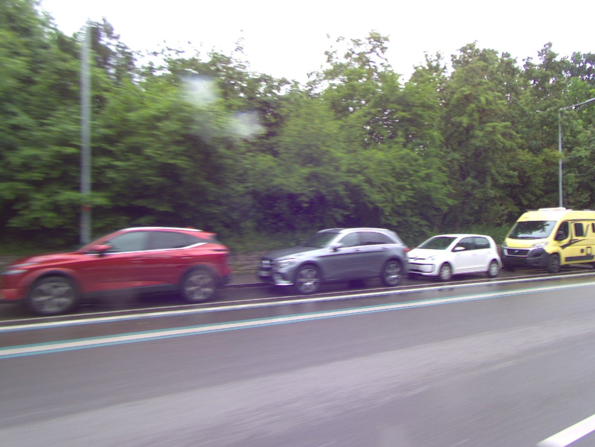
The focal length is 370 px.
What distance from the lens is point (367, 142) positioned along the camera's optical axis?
1664 cm

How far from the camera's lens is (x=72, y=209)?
1215 cm

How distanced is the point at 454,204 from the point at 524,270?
9541 mm

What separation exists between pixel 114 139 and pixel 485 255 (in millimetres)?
12674

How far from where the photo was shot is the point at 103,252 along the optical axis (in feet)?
24.6

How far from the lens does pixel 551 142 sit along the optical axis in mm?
21447

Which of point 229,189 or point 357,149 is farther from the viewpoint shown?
point 357,149

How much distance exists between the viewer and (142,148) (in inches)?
422

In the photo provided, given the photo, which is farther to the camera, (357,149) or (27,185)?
(357,149)

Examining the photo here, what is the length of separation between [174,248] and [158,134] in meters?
4.01

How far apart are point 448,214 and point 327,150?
1110cm

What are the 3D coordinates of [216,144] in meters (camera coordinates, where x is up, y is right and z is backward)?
(2.13, -2.26, -10.60)

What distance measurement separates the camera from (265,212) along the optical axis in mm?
15920

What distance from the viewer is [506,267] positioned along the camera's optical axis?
14.7 m

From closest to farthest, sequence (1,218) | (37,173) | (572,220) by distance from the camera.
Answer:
1. (37,173)
2. (1,218)
3. (572,220)

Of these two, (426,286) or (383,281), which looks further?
(426,286)

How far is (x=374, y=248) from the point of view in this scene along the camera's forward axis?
10543 mm

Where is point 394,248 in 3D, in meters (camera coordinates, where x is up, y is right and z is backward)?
(-0.69, 2.83, -10.81)

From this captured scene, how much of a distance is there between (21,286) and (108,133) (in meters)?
6.00

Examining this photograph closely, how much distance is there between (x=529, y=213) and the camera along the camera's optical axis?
15.6 meters

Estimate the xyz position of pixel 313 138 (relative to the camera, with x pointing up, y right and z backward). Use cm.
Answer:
(288, 58, -1324)

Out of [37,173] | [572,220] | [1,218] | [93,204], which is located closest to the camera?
[37,173]

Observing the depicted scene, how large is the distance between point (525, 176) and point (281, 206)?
1512 cm
